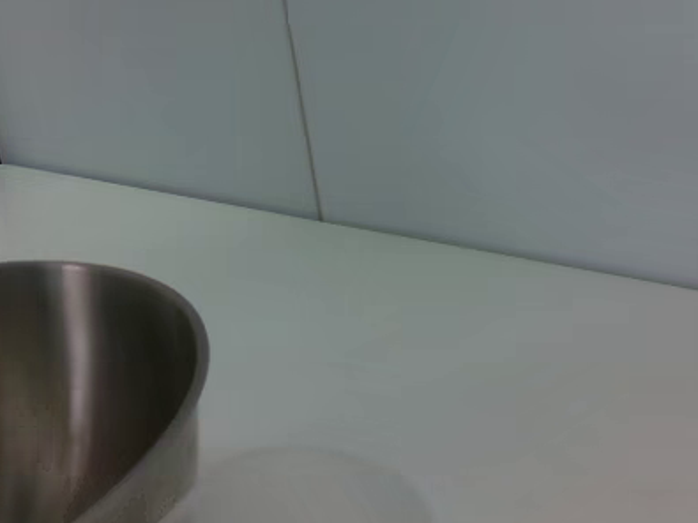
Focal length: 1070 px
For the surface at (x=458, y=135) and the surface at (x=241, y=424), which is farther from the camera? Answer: The surface at (x=458, y=135)
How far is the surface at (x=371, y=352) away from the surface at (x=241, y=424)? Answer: 2.9 in
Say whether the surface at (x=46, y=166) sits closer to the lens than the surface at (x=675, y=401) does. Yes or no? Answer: No
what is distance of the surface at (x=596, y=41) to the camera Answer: 18.7 in
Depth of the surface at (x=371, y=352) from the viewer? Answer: 18.7 in
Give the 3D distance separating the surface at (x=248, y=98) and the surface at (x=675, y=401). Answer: 13.4 in
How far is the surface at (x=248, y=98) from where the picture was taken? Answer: 25.5 in
